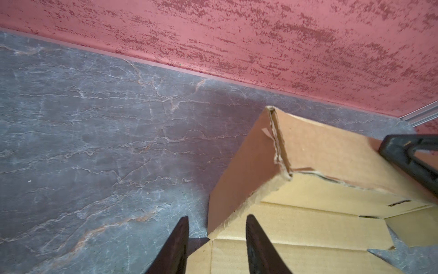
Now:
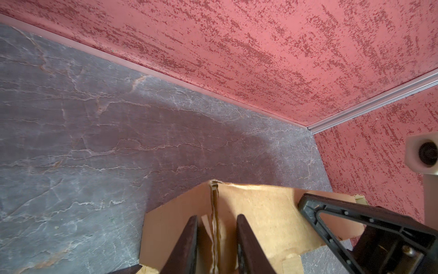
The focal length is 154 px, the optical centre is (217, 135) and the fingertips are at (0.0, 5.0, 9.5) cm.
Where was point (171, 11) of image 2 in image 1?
[224, 16]
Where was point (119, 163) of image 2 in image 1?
[188, 149]
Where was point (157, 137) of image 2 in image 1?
[216, 129]
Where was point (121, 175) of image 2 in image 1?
[190, 158]
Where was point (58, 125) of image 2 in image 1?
[148, 119]
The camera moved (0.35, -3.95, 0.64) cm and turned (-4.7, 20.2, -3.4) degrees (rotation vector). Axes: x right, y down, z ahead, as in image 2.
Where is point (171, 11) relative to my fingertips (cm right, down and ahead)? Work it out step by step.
Match in image 1: (224, 16)
Lens distortion: small
Corrected for the turn = (224, 16) rotated by (4.7, -20.2, 3.4) degrees = (175, -12)
Parallax in y = -12 − 11 = -23 px
Pixels from centre = -12 − 135 = -147 px
Depth = (focal length × move down − pixels from centre × move ahead) ÷ parallax = (154 × (-3.95) − (-147) × 0.64) ÷ (-23) = (-608.3 − (-94.08)) ÷ (-23) = -514.22 ÷ (-23) = 22.4 cm
Right of the camera ≈ -6.7 cm
Down from the camera ≈ -16.9 cm
Offset = (right, down, depth) − fingertips = (-6.7, -16.9, 22.4) − (0.0, 5.0, 9.5) = (-6.7, -21.9, 12.9) cm
Between the fingers? no
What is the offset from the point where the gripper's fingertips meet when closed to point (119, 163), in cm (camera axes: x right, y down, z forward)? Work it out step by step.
Match in image 1: (188, 149)
Lens distortion: small
Corrected for the turn = (188, 149) rotated by (4.7, -20.2, 3.4) degrees = (125, 134)
Parallax in y = 134 − 163 = -29 px
Pixels from centre = 134 − 135 = -1 px
Depth = (focal length × move down − pixels from centre × move ahead) ÷ parallax = (154 × (-3.95) − (-1) × 0.64) ÷ (-29) = (-608.3 − (-0.64)) ÷ (-29) = -607.66 ÷ (-29) = 21.0 cm
Right of the camera ≈ -13.3 cm
Down from the camera ≈ 3.5 cm
Offset = (right, down, depth) − fingertips = (-13.3, 3.5, 21.0) − (0.0, 5.0, 9.5) = (-13.3, -1.5, 11.5) cm
Between the fingers? no
